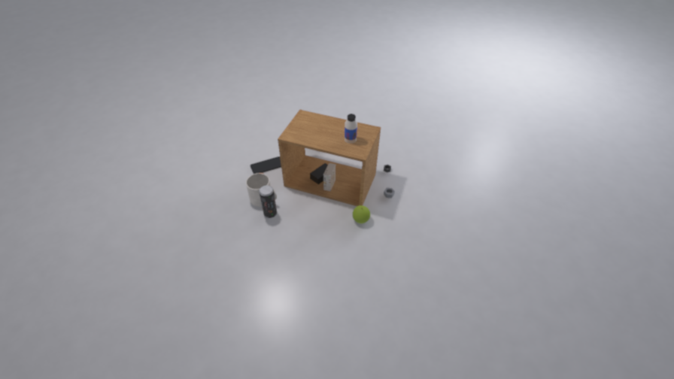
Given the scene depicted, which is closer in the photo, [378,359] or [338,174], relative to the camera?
[378,359]

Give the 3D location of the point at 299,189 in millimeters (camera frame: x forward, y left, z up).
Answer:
(1568, 153, 2)

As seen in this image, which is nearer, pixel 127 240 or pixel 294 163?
pixel 127 240

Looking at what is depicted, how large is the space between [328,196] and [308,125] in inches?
11.50

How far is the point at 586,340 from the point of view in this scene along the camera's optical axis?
1.15m

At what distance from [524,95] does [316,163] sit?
1258 millimetres

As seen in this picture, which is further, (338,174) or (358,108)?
(358,108)

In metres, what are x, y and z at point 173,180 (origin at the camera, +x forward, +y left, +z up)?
(1.613, 0.693, 0.040)

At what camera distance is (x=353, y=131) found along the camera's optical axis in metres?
1.36

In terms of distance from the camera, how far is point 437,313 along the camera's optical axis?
1.21 m

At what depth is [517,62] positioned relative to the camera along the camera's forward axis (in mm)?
2346

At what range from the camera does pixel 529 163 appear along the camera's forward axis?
1704 mm

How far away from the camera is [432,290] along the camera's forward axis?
1263 mm

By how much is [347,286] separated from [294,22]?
2131 millimetres

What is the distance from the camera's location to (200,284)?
127.2cm

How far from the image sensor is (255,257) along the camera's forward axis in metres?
1.35

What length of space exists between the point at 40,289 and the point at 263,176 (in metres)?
0.83
